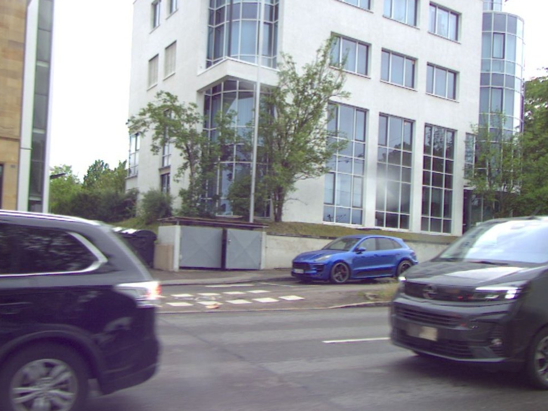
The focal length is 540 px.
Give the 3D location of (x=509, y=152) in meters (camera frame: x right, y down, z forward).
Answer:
(12.77, -2.73, 31.95)

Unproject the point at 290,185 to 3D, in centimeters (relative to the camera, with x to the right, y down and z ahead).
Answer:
(72, -91, 2702)

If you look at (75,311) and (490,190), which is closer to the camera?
(75,311)

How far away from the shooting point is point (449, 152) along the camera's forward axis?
34.4m

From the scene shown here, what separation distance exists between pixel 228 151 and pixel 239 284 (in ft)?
37.6

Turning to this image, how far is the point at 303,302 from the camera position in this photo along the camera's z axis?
11690 mm

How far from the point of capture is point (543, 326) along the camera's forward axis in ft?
19.7

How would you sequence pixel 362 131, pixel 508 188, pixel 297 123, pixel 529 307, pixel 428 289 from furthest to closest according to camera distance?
pixel 508 188
pixel 362 131
pixel 297 123
pixel 428 289
pixel 529 307

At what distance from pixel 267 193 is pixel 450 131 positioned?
13773 millimetres

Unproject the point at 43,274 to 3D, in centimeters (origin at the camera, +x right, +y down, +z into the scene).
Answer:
(-167, 48, 378)

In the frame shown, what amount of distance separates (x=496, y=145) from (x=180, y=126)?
742 inches

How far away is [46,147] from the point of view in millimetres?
25896

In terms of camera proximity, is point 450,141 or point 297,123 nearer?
point 297,123

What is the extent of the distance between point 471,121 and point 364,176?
955 cm

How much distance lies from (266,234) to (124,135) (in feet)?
56.0

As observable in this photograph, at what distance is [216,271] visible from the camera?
1805 centimetres

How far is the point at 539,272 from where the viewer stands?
19.3 ft

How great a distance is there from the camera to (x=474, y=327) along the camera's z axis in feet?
19.6

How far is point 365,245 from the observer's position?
720 inches

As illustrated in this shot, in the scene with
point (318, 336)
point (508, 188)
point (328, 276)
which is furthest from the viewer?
point (508, 188)

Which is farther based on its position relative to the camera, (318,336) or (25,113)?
(25,113)

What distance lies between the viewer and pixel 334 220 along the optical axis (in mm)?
25790

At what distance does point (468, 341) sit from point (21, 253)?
4.64 metres
